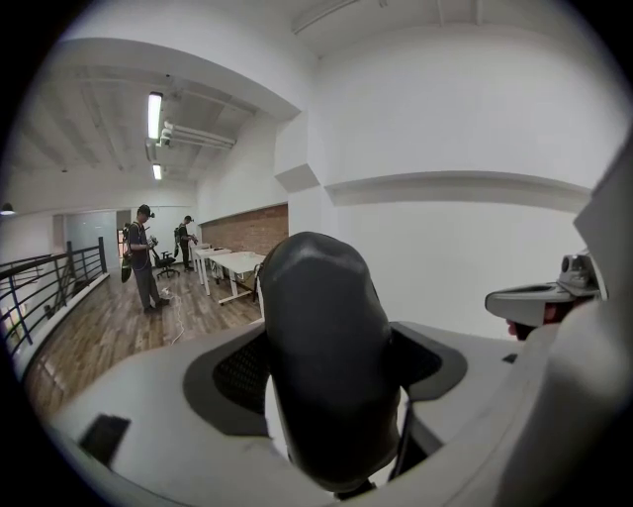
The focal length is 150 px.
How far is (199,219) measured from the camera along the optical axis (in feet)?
12.869

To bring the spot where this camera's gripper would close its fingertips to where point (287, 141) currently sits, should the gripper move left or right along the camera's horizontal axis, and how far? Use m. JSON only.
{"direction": "left", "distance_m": 0.299}

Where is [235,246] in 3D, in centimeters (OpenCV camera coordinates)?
(-159.5, -9.5, 252.4)

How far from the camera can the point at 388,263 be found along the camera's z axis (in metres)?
1.045

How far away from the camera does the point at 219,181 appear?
8.614 feet

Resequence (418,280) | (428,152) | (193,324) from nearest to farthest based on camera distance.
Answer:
1. (428,152)
2. (418,280)
3. (193,324)

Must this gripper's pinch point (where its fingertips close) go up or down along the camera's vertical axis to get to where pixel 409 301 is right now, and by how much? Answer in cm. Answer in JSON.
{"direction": "down", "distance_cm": 31.4}

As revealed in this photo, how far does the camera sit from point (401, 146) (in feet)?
2.458

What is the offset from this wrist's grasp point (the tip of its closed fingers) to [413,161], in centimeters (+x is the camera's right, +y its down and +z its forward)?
(53.3, -58.4, 61.7)

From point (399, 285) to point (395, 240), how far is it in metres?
0.334

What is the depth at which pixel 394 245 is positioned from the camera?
1.005 meters

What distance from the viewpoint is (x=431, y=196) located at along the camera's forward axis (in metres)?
0.814

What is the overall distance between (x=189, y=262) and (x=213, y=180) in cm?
257.0

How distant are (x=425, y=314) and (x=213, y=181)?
4.402 m

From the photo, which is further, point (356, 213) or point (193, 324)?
point (193, 324)

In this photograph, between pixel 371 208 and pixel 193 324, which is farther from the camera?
pixel 193 324

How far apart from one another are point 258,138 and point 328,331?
8.047ft

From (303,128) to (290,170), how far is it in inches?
13.83

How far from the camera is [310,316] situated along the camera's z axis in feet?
0.257

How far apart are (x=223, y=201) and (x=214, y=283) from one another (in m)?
1.650

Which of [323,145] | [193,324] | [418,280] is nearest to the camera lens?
[418,280]

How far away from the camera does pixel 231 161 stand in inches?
87.40

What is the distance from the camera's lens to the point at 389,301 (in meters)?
1.061

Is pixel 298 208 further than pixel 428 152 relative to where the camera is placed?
Yes

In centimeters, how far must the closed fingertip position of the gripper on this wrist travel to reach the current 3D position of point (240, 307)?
225.9

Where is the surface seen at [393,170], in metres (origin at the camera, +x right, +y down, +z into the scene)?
(0.436, -0.497, 0.809)

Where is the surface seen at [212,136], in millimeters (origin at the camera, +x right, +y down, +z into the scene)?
(-1786, -1864, 1725)
